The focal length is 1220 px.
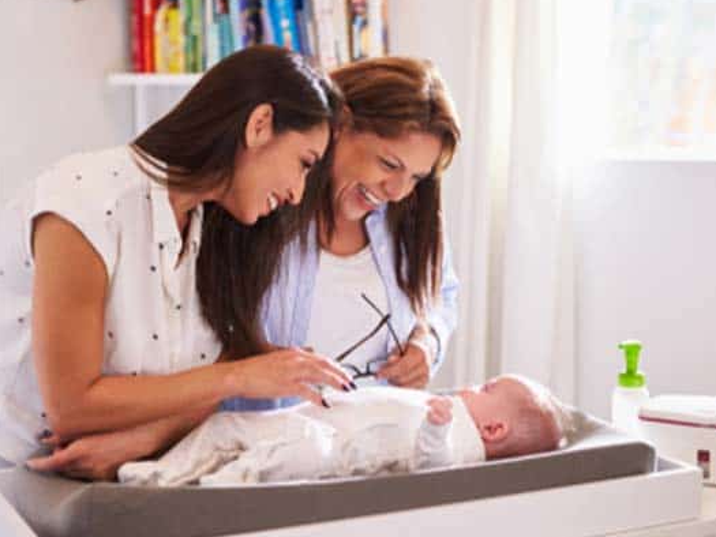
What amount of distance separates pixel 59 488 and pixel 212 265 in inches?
14.3

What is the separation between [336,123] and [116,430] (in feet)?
1.69

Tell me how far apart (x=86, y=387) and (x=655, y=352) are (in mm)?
1828

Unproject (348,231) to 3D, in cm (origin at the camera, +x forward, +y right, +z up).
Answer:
(211, -2, 6)

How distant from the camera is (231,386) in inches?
60.9

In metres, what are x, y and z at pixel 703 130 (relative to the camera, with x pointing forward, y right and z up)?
(3.03, 0.85, 0.34)

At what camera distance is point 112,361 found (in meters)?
1.58

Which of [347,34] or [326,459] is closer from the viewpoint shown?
[326,459]

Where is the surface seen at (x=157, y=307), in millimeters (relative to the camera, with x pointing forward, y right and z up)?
(1586, -261, -51)

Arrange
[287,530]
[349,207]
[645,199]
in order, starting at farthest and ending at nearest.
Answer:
1. [645,199]
2. [349,207]
3. [287,530]

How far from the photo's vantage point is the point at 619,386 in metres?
2.01

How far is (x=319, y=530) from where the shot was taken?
1.43 m

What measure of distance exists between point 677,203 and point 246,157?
5.31ft

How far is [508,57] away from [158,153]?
173 cm

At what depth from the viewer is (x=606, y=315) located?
121 inches

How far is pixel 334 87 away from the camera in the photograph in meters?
1.69

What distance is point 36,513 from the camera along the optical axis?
1.45 m

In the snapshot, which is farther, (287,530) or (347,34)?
(347,34)

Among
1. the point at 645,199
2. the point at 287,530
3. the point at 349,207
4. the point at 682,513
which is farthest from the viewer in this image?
the point at 645,199

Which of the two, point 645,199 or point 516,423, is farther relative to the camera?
point 645,199

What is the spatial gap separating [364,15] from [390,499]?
1.89m

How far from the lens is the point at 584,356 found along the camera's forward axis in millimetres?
3128

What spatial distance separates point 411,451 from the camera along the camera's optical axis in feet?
5.32
